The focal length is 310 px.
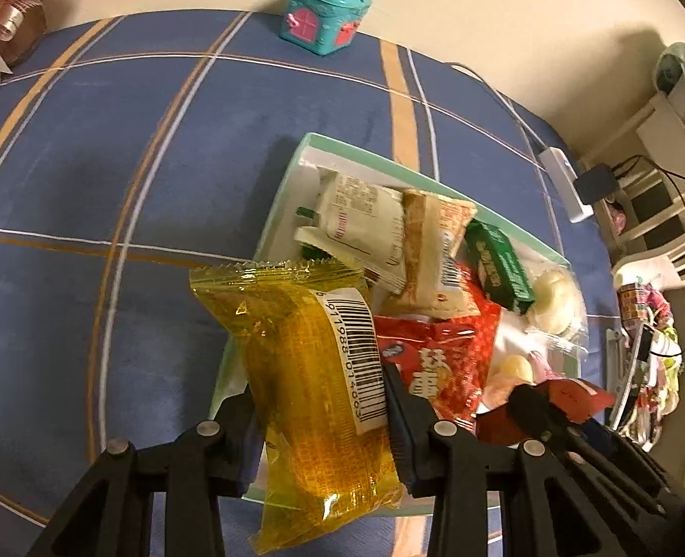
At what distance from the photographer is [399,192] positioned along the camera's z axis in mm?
220

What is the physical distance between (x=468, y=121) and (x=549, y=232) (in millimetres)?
170

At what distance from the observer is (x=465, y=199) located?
0.231m

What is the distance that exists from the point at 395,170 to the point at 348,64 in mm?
187

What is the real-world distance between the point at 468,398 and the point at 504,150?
32.7 cm

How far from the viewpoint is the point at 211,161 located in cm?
20.3

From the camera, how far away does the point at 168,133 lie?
0.199 meters

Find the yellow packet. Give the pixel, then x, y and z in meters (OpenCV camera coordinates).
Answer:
(314, 379), at (-0.008, 0.029, 0.085)

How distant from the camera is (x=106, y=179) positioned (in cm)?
17.2

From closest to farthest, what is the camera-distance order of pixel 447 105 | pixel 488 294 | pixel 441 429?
pixel 441 429
pixel 488 294
pixel 447 105

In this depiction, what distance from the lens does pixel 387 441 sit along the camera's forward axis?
88 mm

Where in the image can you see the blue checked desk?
(49, 199)

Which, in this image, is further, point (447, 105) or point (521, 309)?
point (447, 105)

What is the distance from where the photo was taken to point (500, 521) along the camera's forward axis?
180mm

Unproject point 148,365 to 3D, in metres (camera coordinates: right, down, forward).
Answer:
(-0.113, 0.050, 0.148)

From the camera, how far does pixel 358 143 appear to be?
251 mm

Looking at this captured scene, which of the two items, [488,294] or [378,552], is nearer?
[378,552]

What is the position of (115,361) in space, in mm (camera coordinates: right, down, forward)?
(-134, 48, 141)

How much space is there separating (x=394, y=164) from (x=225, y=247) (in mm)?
135
